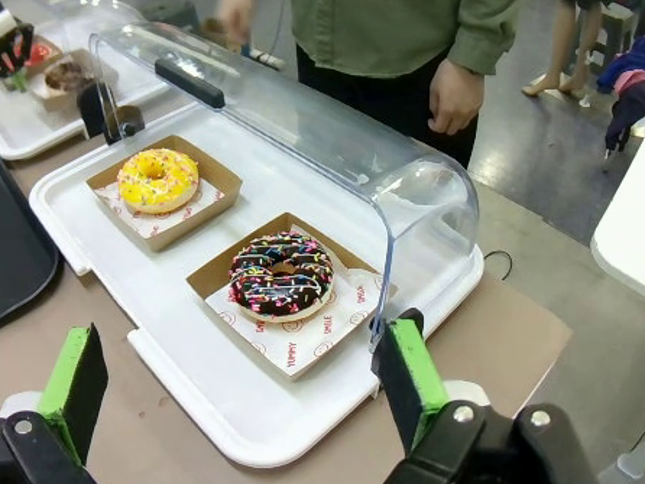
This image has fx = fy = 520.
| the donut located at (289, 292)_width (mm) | 90 |
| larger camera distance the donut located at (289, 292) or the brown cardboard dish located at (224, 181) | brown cardboard dish |
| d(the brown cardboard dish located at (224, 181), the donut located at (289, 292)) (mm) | 187 |
